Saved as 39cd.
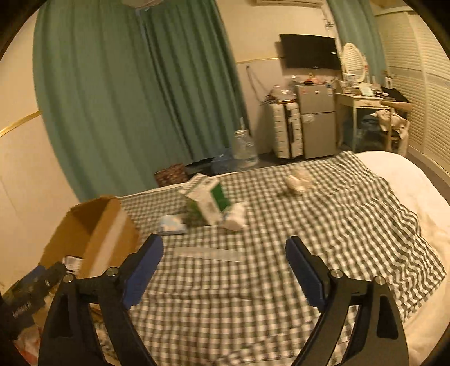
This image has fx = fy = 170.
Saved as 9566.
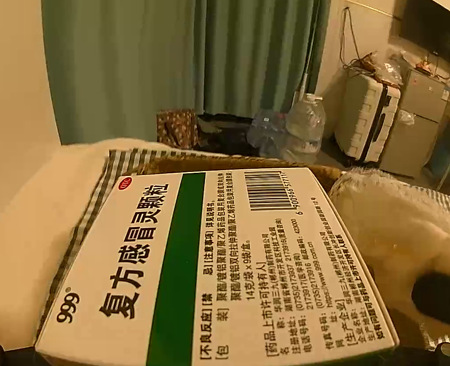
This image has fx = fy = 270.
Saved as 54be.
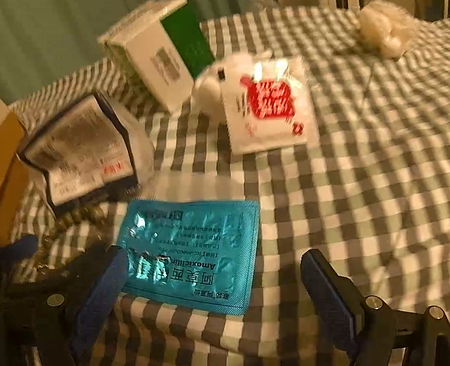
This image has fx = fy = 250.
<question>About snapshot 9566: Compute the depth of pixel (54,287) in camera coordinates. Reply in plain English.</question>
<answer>Estimated at 0.281 m.</answer>
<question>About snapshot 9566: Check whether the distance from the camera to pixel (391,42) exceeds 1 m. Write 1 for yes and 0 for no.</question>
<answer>1</answer>
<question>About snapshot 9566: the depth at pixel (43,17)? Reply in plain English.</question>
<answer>The camera is 0.455 m from pixel (43,17).</answer>
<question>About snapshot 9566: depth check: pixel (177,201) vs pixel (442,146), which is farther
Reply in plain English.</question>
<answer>The more distant is pixel (442,146).</answer>
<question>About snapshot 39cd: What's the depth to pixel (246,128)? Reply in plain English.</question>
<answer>Looks like 1.954 m.</answer>
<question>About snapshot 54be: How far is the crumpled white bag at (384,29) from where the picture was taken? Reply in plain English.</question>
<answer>Estimated at 0.167 m.</answer>
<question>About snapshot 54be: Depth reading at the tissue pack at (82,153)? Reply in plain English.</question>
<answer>That's 0.170 m.</answer>
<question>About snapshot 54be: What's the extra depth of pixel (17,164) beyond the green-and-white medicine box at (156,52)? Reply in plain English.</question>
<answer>Pixel (17,164) is farther by 0.045 m.</answer>
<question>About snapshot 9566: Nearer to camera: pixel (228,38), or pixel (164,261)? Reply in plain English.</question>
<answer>That's pixel (164,261).</answer>
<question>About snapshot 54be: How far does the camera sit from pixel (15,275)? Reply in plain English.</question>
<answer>The camera is 0.163 m from pixel (15,275).</answer>
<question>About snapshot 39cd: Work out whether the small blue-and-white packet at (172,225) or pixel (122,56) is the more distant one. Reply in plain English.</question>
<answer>Pixel (122,56) is deeper.</answer>
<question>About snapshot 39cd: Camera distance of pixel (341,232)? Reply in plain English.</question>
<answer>Its depth is about 0.290 m.</answer>
